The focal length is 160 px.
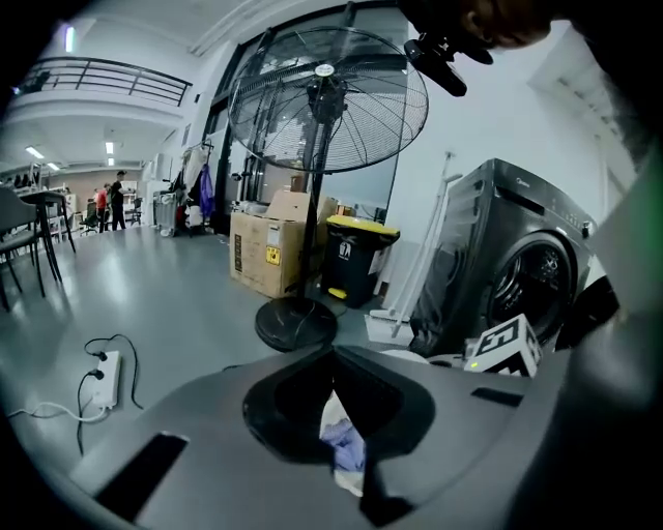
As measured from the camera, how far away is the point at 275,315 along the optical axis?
0.729 m

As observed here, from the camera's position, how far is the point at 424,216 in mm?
988

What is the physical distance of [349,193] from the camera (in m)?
1.498

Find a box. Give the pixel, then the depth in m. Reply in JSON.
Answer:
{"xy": [267, 249], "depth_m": 0.840}

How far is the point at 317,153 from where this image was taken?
52.4 cm

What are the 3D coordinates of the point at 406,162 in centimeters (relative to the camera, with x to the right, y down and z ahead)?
(55.1, -76.1, 93.9)

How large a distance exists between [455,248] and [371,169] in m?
1.218

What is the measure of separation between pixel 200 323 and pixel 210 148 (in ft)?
8.999

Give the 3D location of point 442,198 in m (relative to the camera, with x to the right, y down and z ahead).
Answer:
(0.478, -0.294, 0.550)

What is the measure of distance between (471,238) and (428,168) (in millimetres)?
836

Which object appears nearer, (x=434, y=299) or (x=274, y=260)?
(x=434, y=299)

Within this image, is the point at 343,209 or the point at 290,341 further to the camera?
the point at 343,209

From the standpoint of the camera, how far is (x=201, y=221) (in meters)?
1.990

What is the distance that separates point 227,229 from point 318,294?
85.84 inches

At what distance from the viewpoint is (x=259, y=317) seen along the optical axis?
0.708 metres

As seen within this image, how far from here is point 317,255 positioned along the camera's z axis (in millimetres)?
1227

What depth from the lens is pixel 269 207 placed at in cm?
121.7

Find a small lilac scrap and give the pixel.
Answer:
(342, 446)

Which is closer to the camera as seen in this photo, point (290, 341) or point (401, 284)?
point (290, 341)
